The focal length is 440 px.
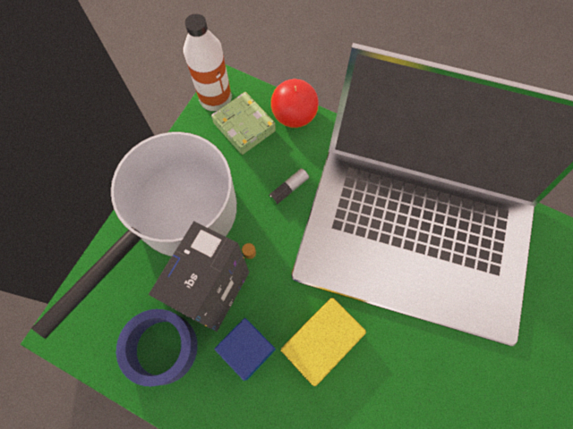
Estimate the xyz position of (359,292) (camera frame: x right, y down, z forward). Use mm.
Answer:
(109, 117, 657)

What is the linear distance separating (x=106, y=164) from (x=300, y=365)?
887mm

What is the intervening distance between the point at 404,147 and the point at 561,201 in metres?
1.371

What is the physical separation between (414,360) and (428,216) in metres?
0.220

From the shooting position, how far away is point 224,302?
0.603 meters

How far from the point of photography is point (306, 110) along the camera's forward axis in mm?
709

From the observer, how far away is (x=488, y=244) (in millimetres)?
680

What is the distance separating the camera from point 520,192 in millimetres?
685

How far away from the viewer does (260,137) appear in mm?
743

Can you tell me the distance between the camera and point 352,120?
662 mm

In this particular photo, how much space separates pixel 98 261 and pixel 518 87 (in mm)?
577

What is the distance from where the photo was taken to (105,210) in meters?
1.331

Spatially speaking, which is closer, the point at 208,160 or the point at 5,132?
the point at 208,160

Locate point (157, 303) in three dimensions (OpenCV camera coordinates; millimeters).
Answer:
(-195, 134, 664)

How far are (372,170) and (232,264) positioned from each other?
0.307 m

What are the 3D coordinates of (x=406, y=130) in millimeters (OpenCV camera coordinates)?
(177, -125, 646)

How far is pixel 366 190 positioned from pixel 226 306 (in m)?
0.287

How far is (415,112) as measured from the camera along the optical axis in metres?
0.614

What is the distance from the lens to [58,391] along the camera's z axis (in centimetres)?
148.9
